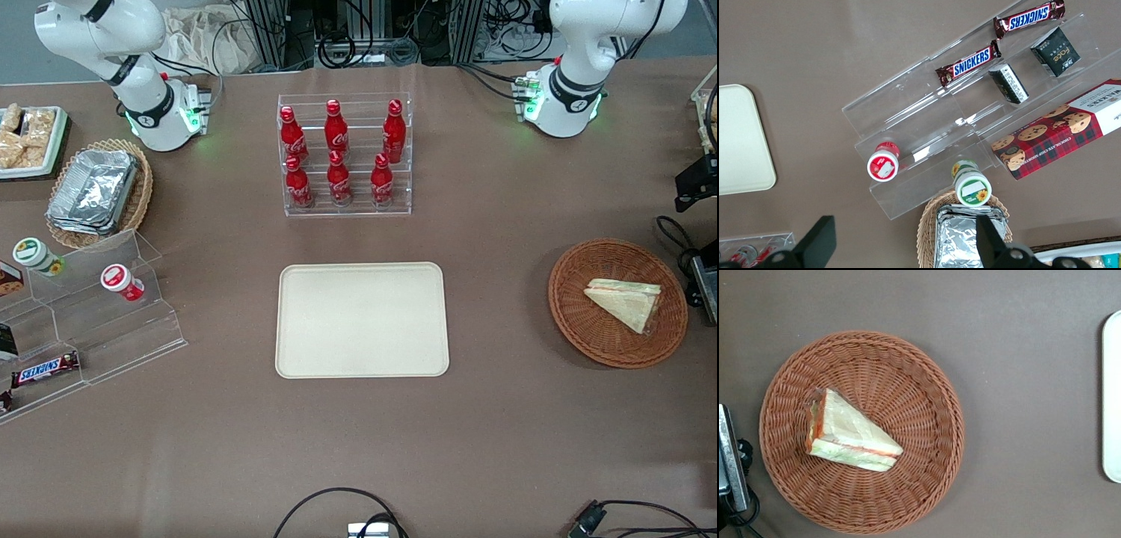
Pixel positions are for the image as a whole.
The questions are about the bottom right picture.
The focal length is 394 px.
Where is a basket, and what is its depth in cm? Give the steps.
Pixel: (927, 487)
Edges: (816, 341), (907, 525)
Size in the image = √((907 − 816)² + (525 − 341)²) = 205 px
True size ≈ 29.0 cm
Distance = focal length × true size ÷ size in the image = 394 × 29.0 ÷ 205 = 55.7 cm
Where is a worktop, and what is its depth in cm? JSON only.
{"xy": [993, 274], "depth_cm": 57.0}
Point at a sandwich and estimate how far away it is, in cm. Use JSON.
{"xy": [850, 433], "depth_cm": 50.8}
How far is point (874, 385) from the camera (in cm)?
58.2
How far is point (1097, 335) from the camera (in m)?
0.58
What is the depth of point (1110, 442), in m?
0.61
